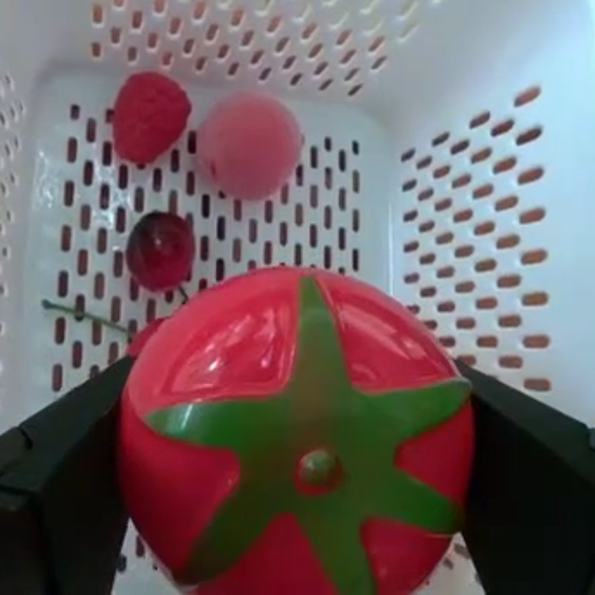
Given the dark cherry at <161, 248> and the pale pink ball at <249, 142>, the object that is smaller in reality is the dark cherry.
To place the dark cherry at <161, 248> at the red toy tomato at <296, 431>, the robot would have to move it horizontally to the right in the image.
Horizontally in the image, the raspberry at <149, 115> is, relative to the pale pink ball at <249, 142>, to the left.
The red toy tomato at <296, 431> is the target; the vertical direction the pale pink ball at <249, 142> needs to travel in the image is down.
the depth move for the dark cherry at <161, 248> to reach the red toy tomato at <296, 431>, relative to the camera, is closer
